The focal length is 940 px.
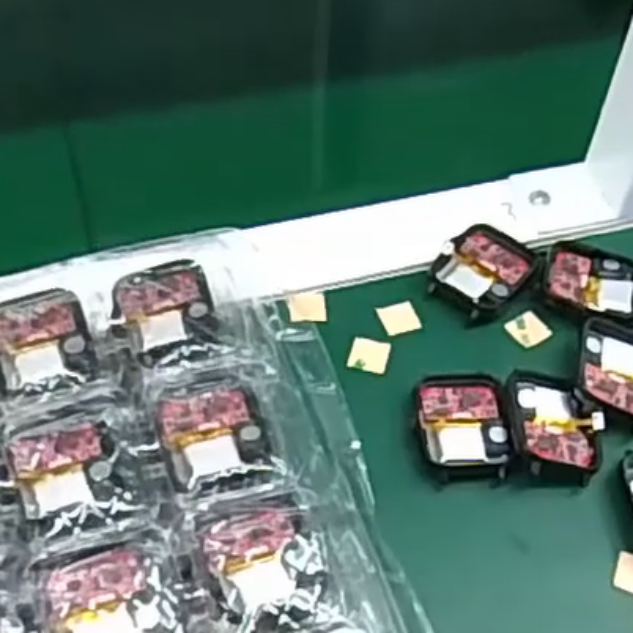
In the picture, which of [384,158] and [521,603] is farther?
[384,158]

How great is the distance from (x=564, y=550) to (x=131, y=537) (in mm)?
157

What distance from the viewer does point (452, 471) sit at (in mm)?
354

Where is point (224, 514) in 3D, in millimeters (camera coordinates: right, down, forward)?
(-31, 66, 310)

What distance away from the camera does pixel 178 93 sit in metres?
0.77

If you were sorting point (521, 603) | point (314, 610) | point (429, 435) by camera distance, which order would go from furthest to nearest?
1. point (429, 435)
2. point (521, 603)
3. point (314, 610)

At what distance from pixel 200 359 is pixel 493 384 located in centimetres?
11.7

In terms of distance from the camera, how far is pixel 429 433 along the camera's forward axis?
36.1 centimetres

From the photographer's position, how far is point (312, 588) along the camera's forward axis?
296mm

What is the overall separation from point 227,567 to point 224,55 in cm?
56.7

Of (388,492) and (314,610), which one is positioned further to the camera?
(388,492)

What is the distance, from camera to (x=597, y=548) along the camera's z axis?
33.9 cm

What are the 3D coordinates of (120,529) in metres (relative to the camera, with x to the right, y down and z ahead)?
(-0.064, 0.070, 0.305)

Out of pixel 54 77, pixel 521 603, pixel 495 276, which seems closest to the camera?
pixel 521 603

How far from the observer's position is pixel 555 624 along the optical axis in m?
0.32

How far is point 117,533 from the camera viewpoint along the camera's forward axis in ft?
1.00

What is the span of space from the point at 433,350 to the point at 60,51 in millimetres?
426

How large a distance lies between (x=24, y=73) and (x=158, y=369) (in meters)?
0.43

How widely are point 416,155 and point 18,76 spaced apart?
1.029ft

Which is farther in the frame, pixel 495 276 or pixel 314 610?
pixel 495 276

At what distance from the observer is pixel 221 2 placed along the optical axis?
2.498ft

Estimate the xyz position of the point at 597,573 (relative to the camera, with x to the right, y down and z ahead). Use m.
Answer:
(0.102, 0.094, 0.333)

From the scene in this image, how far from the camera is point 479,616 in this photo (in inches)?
12.59
